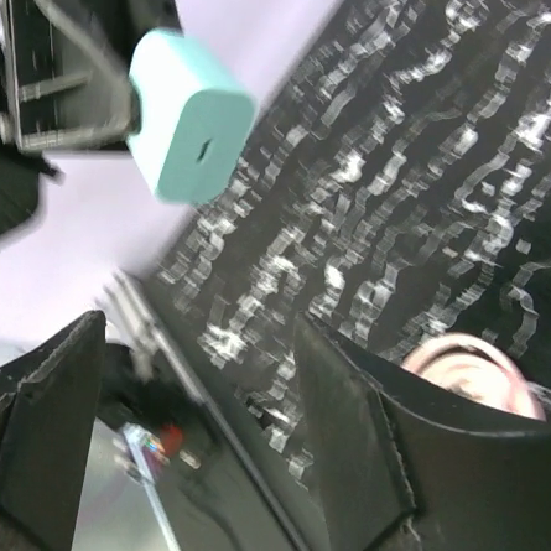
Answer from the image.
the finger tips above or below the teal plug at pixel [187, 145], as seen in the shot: below
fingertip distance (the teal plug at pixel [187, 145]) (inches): 2.2
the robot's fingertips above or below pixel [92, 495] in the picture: above
